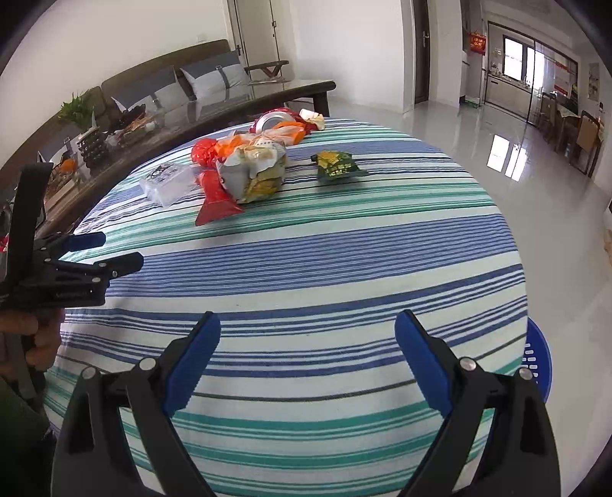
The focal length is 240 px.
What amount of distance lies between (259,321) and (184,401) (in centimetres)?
8.2

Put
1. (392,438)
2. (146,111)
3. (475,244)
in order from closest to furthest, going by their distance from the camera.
(392,438), (475,244), (146,111)

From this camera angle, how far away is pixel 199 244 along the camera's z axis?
20.3 cm

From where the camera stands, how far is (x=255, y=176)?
20.4 cm

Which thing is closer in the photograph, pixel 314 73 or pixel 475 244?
pixel 475 244

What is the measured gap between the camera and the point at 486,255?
15.9 centimetres

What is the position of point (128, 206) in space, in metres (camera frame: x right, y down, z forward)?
(-0.280, -0.075, 0.291)

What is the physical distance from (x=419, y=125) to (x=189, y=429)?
2.38m

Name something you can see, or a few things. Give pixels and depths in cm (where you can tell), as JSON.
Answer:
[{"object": "striped round table", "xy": [344, 245], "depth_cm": 18.3}, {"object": "green packet", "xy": [337, 165], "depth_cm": 24.6}, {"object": "blue basket", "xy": [538, 367]}]

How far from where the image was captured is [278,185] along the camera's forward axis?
23.5 centimetres

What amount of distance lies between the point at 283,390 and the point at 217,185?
0.19m

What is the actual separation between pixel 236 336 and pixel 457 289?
0.16 metres

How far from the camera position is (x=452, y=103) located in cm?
241.8

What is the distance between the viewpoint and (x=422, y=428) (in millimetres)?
87

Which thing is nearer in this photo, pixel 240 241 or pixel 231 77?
pixel 240 241

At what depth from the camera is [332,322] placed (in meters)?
0.14

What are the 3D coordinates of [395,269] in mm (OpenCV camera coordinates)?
(65, 12, 162)

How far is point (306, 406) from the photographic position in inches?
4.17
